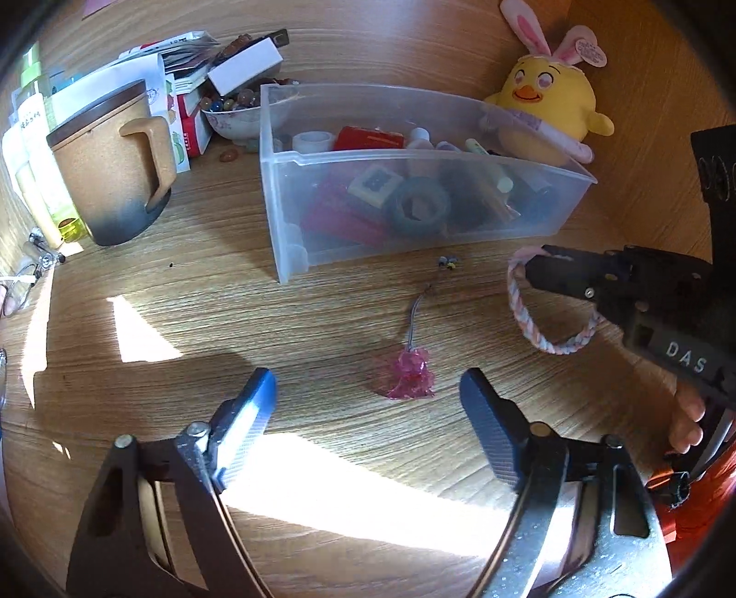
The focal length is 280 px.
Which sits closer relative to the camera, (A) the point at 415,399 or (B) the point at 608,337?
(A) the point at 415,399

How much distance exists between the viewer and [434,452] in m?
0.11

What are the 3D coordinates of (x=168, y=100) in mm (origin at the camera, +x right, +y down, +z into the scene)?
(-177, -175, 156)

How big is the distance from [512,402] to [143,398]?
16.7 centimetres

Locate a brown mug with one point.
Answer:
(109, 179)

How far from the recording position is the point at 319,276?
16.3 cm

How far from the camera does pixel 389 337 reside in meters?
0.14

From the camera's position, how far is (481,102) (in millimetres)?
243

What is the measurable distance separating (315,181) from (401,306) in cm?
8.2

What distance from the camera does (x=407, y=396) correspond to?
0.409ft

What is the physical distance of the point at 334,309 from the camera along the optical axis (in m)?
0.15

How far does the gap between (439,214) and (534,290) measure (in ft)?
0.30

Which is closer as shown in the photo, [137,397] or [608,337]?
[137,397]

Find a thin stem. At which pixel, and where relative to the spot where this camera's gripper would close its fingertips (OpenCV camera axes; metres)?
[412, 326], offset (0.024, -0.019, 0.020)

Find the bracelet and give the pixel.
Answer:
[528, 322]

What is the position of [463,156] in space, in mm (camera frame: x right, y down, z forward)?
(48, -71, 123)

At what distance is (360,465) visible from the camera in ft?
0.35

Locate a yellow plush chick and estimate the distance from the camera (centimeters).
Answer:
(548,101), 23.2 centimeters

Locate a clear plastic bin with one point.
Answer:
(284,220)

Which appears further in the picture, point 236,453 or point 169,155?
point 169,155

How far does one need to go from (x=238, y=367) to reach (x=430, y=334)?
101 millimetres

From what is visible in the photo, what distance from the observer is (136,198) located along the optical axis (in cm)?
14.4
